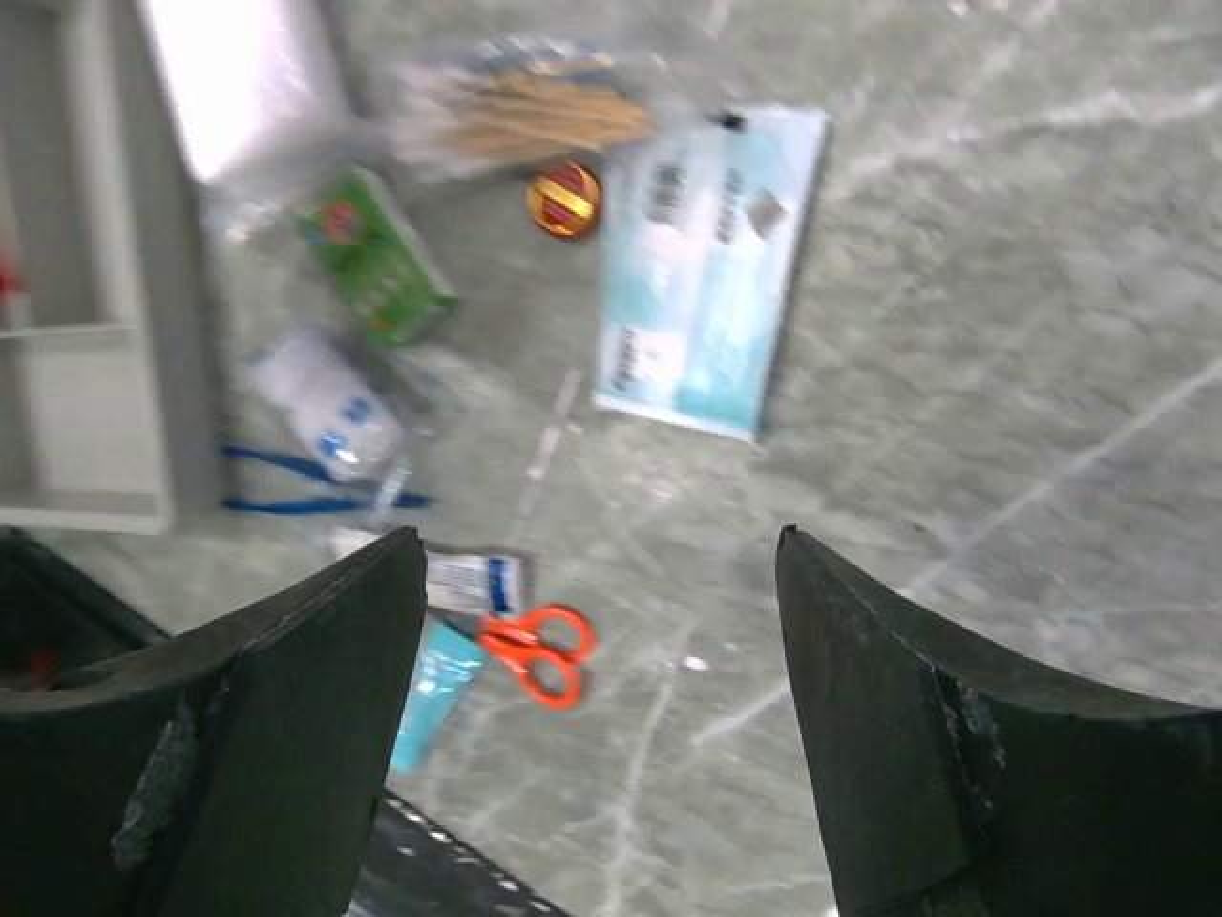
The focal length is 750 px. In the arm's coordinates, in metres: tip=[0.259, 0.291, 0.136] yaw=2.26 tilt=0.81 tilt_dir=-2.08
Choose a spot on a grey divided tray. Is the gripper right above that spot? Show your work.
Grey divided tray: at (107, 447)
Spot straight below the gripper: (738, 465)
Offset right in the image ≈ -0.311 m
Offset up in the image ≈ -0.007 m, ignoring height (the point only appears above the landing spot because of the viewpoint)
Image right, in the arm's axes = (cos(yaw), sin(yaw)) = (cos(2.26), sin(2.26)) = (-0.636, 0.772)
Image up, in the arm's axes = (-sin(yaw), cos(yaw)) = (-0.772, -0.636)
Move = offset right · image right + offset up · image up = -0.311 · (-0.636, 0.772) + (-0.007) · (-0.772, -0.636) = (0.203, -0.236) m
Target = tip + move = (0.259, 0.291) + (0.203, -0.236) = (0.462, 0.055) m
Length of the move = √(0.203² + (-0.236)²) = 0.311 m
Lined up (within 0.02 m)? 0.311 ≥ 0.02, so no
